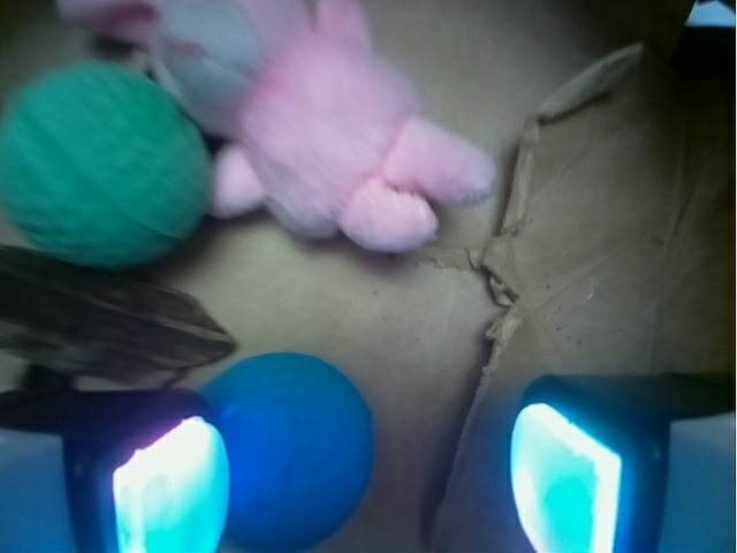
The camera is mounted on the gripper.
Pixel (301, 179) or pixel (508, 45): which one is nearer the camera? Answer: Pixel (301, 179).
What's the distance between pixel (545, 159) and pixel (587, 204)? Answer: 17 mm.
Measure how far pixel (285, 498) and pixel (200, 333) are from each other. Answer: 43 mm.
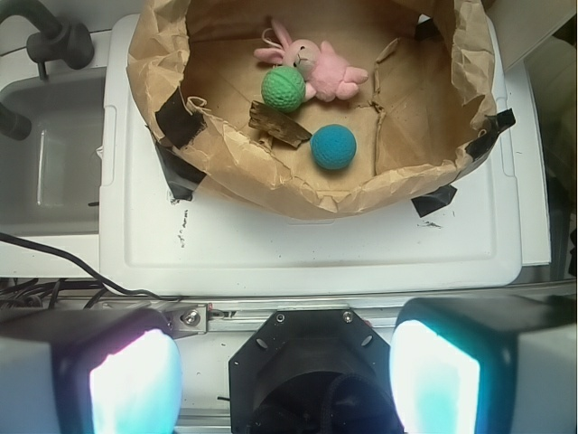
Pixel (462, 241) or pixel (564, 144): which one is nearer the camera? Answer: Pixel (462, 241).
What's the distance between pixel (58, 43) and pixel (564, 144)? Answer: 656 mm.
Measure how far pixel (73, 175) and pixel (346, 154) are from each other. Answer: 290 mm.
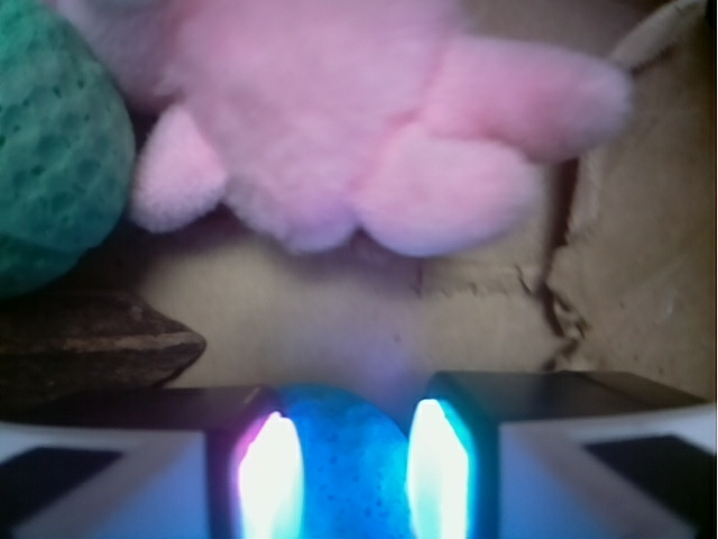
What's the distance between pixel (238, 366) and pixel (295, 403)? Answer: 13 mm.
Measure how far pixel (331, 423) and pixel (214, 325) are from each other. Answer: 28 mm.
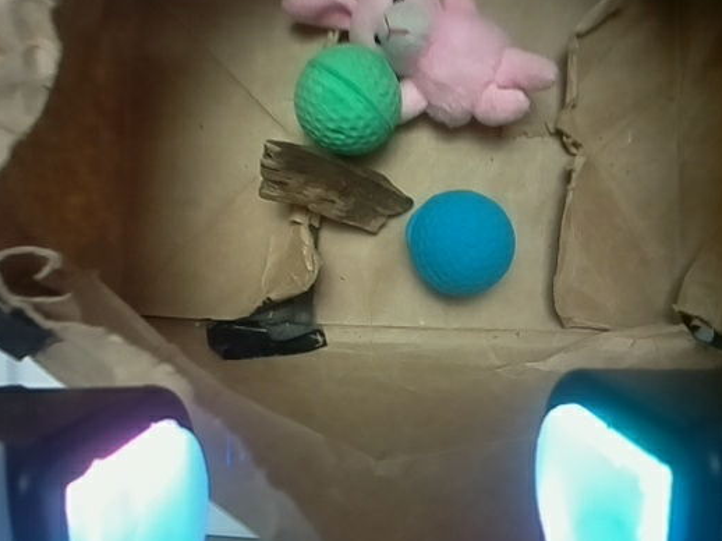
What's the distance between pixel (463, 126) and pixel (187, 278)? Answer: 135 mm.
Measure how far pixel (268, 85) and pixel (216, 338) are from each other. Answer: 109 mm.
